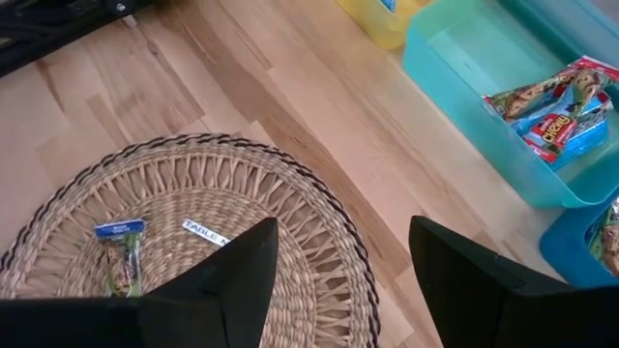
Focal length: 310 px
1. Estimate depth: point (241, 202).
13.2 inches
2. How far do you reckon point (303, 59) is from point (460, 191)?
9.6 inches
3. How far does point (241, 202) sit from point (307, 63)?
7.4 inches
